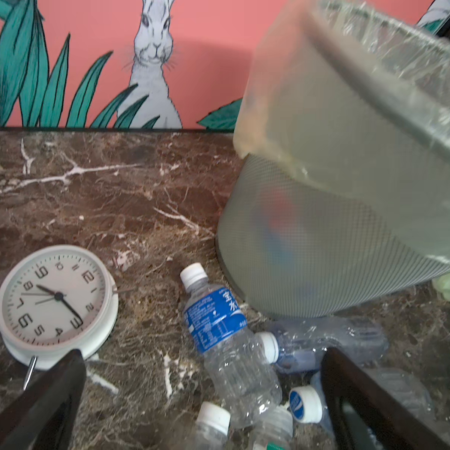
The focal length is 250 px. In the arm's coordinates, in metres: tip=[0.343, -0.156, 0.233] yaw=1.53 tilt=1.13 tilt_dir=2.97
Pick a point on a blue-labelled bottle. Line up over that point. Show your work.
Blue-labelled bottle: pixel (218, 323)
Spot straight below the gripper: (139, 401)
Error right in the image ≈ 0.069 m
Error up in the image ≈ 0.062 m
Image right, in the arm's axes = (cos(yaw), sin(yaw)) = (cos(1.53), sin(1.53)) = (0.041, 0.999)
Image up, in the arm's axes = (-sin(yaw), cos(yaw)) = (-0.999, 0.041)
Move = error right · image right + error up · image up = 0.069 · (0.041, 0.999) + 0.062 · (-0.999, 0.041) = (-0.059, 0.071) m
Goal = tip + move = (0.343, -0.156) + (-0.059, 0.071) = (0.284, -0.085) m
Distance to move = √((-0.059)² + 0.071²) = 0.092 m
Lined up before moving (within 0.02 m)? 0.092 ≥ 0.02, so no
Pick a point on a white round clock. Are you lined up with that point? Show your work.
White round clock: pixel (56, 300)
Spot straight below the gripper: (139, 401)
Error right in the image ≈ -0.097 m
Error up in the image ≈ 0.075 m
Image right, in the arm's axes = (cos(yaw), sin(yaw)) = (cos(1.53), sin(1.53)) = (0.041, 0.999)
Image up, in the arm's axes = (-sin(yaw), cos(yaw)) = (-0.999, 0.041)
Move = error right · image right + error up · image up = -0.097 · (0.041, 0.999) + 0.075 · (-0.999, 0.041) = (-0.079, -0.094) m
Goal = tip + move = (0.343, -0.156) + (-0.079, -0.094) = (0.264, -0.250) m
Distance to move = √((-0.079)² + (-0.094)²) = 0.123 m
Lined up (within 0.02 m)? 0.123 ≥ 0.02, so no
